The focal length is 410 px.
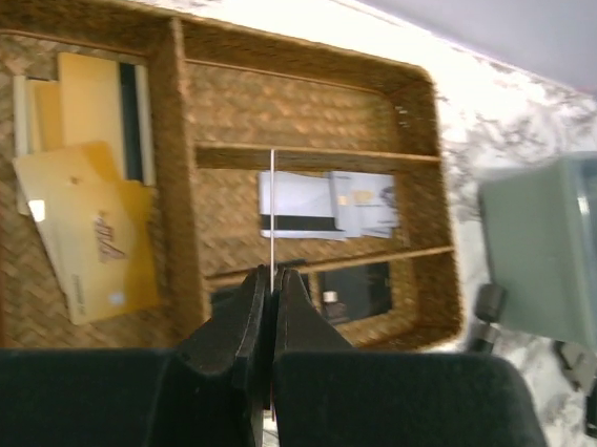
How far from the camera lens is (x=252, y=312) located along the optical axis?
0.100 m

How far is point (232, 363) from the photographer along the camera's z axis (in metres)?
0.067

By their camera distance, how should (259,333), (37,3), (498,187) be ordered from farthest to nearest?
(498,187) > (37,3) > (259,333)

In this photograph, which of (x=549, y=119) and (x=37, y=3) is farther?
(x=549, y=119)

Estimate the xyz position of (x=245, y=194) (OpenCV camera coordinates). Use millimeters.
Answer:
(-42, -23, 325)

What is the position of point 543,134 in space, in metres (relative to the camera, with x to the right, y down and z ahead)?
(0.391, -0.142, 0.655)

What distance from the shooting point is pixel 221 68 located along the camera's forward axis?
322 mm

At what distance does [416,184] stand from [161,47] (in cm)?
26.3

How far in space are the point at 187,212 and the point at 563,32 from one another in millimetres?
550

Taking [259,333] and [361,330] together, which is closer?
[259,333]

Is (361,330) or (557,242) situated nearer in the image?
(361,330)

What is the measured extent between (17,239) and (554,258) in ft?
1.627

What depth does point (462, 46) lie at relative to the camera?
0.541 m

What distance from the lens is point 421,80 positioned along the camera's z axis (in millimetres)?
387

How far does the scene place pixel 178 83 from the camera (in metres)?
0.243

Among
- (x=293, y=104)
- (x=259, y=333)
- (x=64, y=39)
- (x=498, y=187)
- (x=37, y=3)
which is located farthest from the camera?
(x=498, y=187)

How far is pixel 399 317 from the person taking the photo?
1.340 feet

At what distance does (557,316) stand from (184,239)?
42.1 cm

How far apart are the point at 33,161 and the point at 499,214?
482mm

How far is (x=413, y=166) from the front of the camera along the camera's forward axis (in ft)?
1.267

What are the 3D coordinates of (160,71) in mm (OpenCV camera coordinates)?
(-90, -98, 265)

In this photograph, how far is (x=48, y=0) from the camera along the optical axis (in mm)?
215

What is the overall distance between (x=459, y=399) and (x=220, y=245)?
0.939 ft
